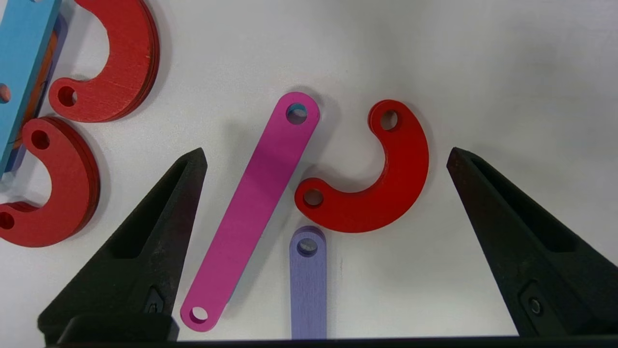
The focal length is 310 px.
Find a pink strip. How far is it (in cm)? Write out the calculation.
Position in the image: (284, 139)
Edges: (230, 202), (268, 221)
Apparent span = √((268 - 230)² + (221 - 202)²) = 42 px
True span ≈ 2.0 cm
Depth = focal length × true span / apparent span = 310 × 2.0 / 42 = 14.8 cm
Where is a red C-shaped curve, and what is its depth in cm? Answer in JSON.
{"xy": [359, 211], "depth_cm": 14.8}
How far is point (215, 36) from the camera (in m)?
0.147
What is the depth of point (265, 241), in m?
0.162
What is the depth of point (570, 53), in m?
0.136
